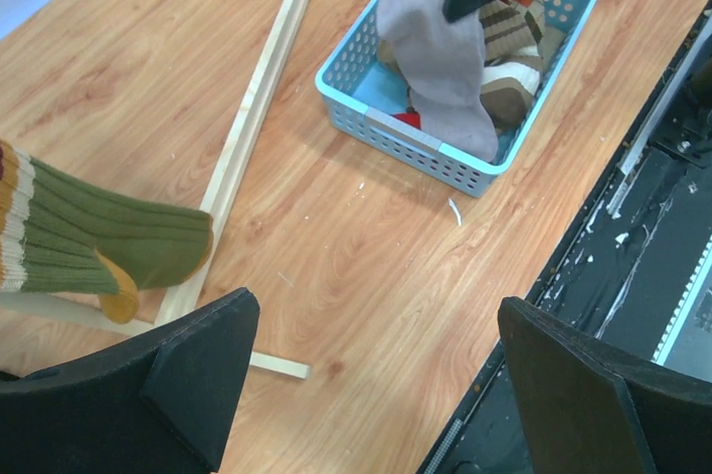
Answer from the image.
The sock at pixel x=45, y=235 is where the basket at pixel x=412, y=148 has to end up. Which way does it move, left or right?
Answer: left
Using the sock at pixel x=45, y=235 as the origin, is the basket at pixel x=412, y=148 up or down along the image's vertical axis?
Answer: up
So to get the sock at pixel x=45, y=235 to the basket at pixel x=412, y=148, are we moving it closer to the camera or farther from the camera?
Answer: farther
